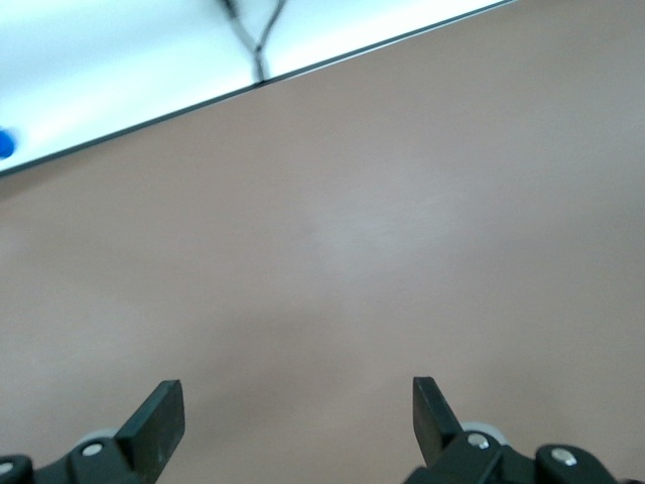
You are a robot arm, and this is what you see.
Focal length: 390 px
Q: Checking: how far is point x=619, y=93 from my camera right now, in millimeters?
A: ~553 mm
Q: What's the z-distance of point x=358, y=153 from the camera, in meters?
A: ~0.533 m
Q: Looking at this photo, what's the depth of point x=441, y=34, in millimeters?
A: ~550 mm
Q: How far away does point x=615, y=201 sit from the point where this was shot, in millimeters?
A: ~541 mm
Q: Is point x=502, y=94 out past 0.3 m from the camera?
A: yes
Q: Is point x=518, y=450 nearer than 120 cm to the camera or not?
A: yes
